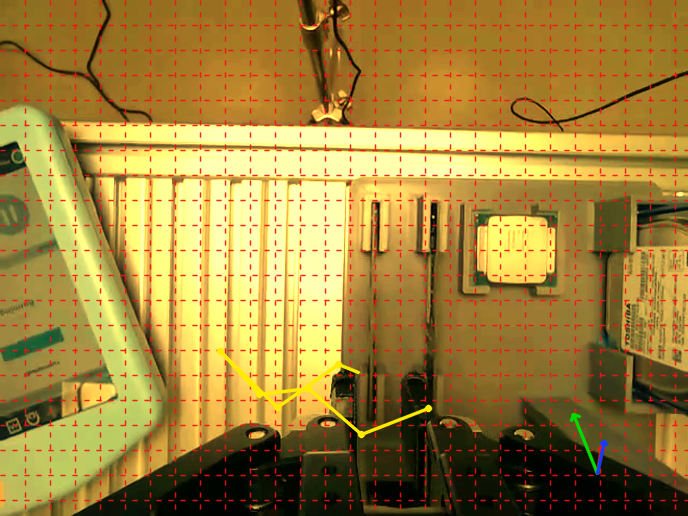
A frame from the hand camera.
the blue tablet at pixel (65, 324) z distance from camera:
25.0cm
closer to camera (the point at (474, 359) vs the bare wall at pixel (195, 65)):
the point at (474, 359)
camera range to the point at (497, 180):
27.6cm
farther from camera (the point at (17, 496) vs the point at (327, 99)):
the point at (327, 99)
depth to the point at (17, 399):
25.3cm
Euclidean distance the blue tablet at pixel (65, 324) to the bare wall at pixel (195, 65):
108.0cm
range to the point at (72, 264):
24.5cm
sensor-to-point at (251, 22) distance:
113.5cm
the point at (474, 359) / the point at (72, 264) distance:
25.4cm
